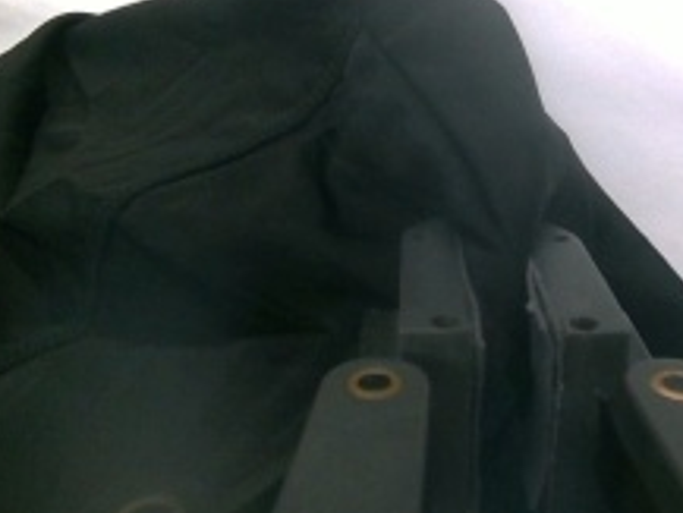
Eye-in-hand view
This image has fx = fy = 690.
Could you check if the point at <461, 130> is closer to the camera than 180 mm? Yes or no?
yes
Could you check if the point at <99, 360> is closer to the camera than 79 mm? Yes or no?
no
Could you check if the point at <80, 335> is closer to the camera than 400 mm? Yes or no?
yes
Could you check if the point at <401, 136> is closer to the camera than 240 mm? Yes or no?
yes
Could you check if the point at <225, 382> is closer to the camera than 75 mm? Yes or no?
no
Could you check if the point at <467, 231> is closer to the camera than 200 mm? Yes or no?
yes
